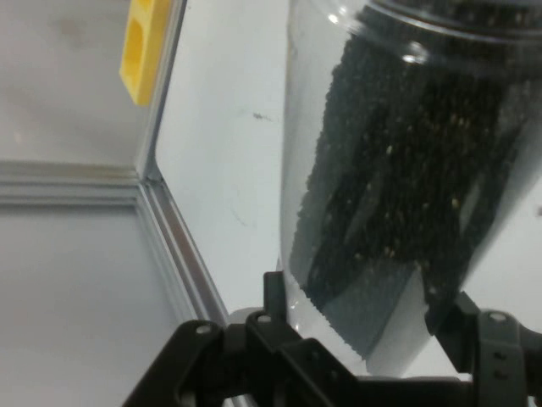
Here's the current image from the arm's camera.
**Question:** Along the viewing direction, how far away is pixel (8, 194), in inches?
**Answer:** 33.1

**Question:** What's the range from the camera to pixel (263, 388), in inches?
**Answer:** 4.9

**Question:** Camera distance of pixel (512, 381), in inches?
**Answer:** 4.0

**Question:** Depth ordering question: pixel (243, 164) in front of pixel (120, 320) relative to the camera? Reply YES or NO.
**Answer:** YES.

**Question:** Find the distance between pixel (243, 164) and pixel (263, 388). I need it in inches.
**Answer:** 17.6

